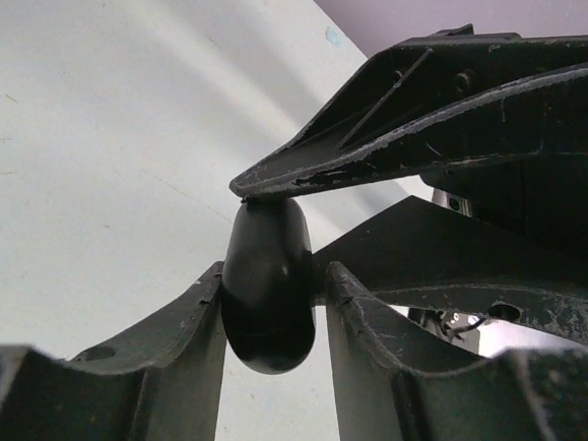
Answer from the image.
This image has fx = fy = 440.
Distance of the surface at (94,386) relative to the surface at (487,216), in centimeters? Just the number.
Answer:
16.0
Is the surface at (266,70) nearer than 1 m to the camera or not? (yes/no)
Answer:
yes
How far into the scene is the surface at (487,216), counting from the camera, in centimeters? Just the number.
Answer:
17.1
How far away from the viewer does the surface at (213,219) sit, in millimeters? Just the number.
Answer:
422
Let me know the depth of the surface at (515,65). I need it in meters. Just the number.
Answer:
0.120
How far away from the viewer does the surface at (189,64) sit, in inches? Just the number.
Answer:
18.6
